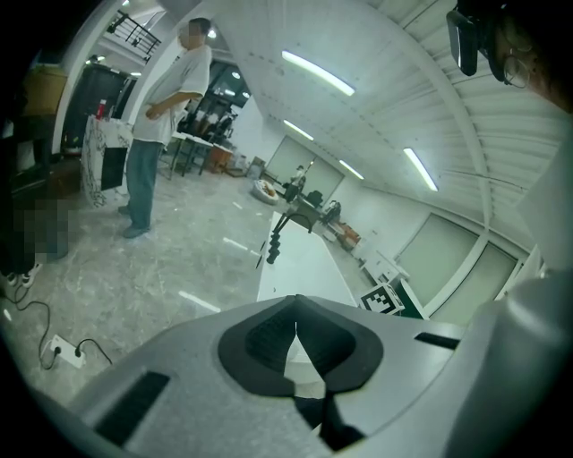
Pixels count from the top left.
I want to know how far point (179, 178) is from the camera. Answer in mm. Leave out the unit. 2061
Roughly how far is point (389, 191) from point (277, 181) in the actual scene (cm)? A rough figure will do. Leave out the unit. 433
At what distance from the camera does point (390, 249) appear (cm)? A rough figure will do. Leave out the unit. 340
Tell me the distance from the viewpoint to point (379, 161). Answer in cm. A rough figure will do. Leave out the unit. 326
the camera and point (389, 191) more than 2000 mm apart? yes
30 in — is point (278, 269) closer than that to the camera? no
